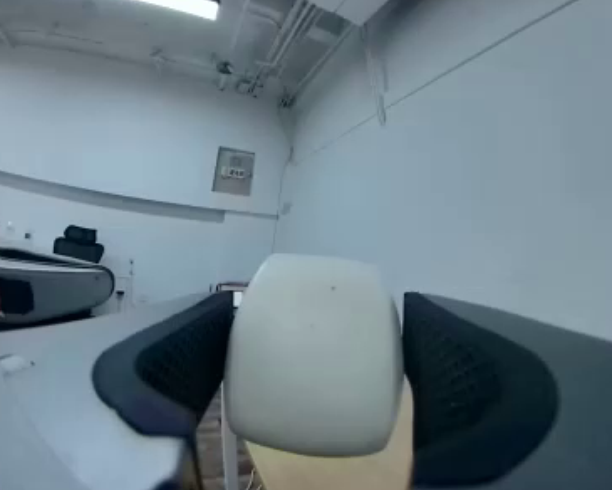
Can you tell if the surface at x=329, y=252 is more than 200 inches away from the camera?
no

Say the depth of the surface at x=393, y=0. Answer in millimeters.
Around 1237 millimeters.

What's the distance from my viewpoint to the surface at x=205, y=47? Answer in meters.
Somewhere near 1.937 meters.

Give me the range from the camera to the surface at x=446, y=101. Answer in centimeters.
Close to 100.9 centimeters.

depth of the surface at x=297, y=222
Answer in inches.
102.9 inches.

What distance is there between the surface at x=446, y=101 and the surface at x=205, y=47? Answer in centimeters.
I'd say 233.5 centimeters.

